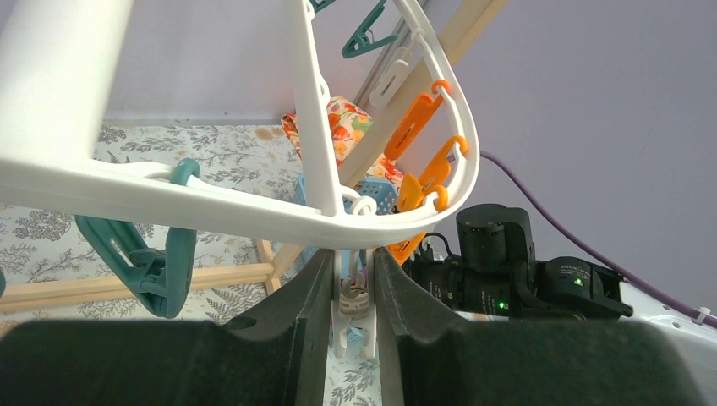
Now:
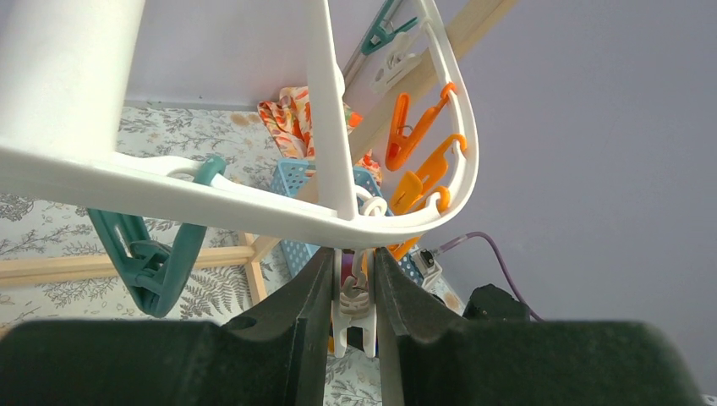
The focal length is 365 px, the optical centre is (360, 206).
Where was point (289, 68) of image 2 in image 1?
hidden
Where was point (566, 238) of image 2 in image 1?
[600, 249]
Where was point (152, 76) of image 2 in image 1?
[180, 96]
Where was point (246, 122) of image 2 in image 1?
[270, 135]
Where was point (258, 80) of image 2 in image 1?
[281, 94]
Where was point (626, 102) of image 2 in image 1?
[665, 105]
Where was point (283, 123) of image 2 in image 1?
hidden
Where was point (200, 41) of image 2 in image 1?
[224, 60]
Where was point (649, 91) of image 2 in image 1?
[692, 93]
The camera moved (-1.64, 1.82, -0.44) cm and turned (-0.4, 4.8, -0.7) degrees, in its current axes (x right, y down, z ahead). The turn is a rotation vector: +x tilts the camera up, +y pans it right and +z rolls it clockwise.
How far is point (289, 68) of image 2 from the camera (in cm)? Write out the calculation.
Same point in image 1: hidden, so can't triangulate
Depth by eye ≈ 82.2 cm
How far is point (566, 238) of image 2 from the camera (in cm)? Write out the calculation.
Same point in image 1: (600, 249)
Lens distortion: small
Corrected for the turn = (600, 249) rotated by (0.4, -4.8, 0.7) degrees = (558, 247)
Disparity in y = 247 - 238 = 9 px, too small to triangulate
Depth by eye ≈ 70.1 cm
